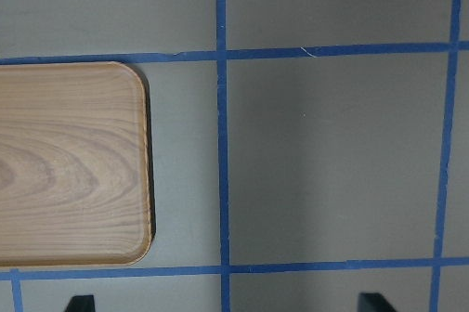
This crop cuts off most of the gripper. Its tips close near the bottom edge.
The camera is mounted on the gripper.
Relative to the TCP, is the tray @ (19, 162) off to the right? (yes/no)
No.
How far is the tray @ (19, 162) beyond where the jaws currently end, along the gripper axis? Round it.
Along where the gripper points, the separation between its tips and the tray @ (19, 162) is 31 cm.
